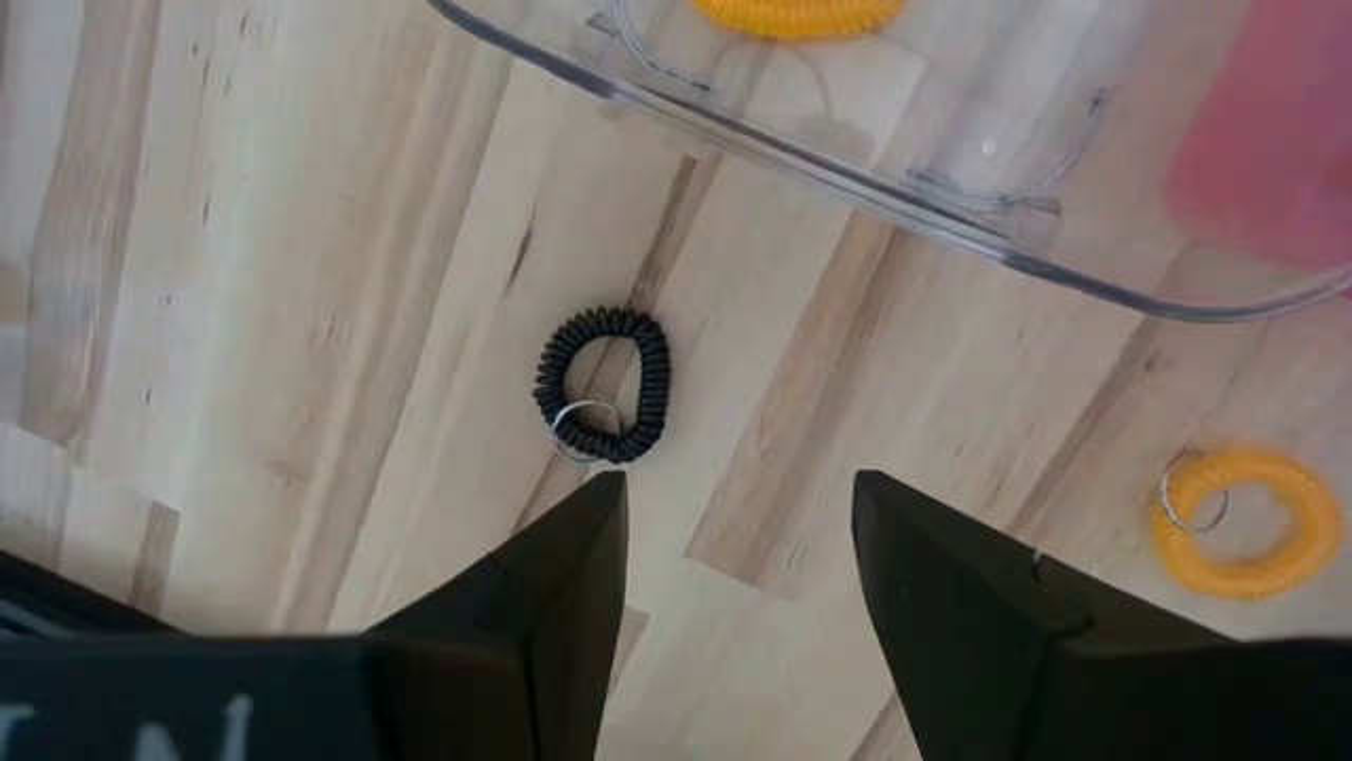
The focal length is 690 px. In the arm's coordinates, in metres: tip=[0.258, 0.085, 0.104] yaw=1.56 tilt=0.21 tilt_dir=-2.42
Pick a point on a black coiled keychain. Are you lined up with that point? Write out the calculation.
Black coiled keychain: at (603, 324)
Spot straight below the gripper: (766, 374)
Gap right in the picture ≈ -0.052 m
Gap up in the picture ≈ 0.017 m
Picture right, in the arm's axes = (cos(yaw), sin(yaw)) = (cos(1.56), sin(1.56)) = (0.011, 1.000)
Picture up, in the arm's axes = (-sin(yaw), cos(yaw)) = (-1.000, 0.011)
Move = gap right · picture right + gap up · picture up = -0.052 · (0.011, 1.000) + 0.017 · (-1.000, 0.011) = (-0.018, -0.052) m
New position = tip + move = (0.258, 0.085) + (-0.018, -0.052) = (0.240, 0.033) m
Distance to move = √((-0.018)² + (-0.052)²) = 0.055 m
Lined up (within 0.02 m)? 0.055 ≥ 0.02, so no
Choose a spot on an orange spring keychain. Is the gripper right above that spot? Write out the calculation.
Orange spring keychain: at (1251, 580)
Spot straight below the gripper: (766, 374)
Gap right in the picture ≈ 0.158 m
Gap up in the picture ≈ -0.066 m
Picture right, in the arm's axes = (cos(yaw), sin(yaw)) = (cos(1.56), sin(1.56)) = (0.011, 1.000)
Picture up, in the arm's axes = (-sin(yaw), cos(yaw)) = (-1.000, 0.011)
Move = gap right · picture right + gap up · picture up = 0.158 · (0.011, 1.000) + (-0.066) · (-1.000, 0.011) = (0.068, 0.157) m
New position = tip + move = (0.258, 0.085) + (0.068, 0.157) = (0.326, 0.242) m
Distance to move = √(0.068² + 0.157²) = 0.171 m
Lined up (within 0.02 m)? 0.171 ≥ 0.02, so no
